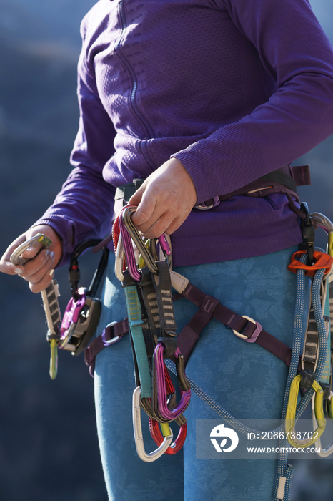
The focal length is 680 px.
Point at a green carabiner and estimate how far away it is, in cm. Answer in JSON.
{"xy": [293, 414], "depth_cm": 94.9}
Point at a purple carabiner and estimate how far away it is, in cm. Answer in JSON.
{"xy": [163, 389], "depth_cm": 85.2}
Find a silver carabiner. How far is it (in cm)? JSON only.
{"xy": [139, 433], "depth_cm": 86.7}
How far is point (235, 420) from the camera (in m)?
0.931
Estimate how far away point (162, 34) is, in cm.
103.8
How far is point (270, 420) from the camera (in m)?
0.955
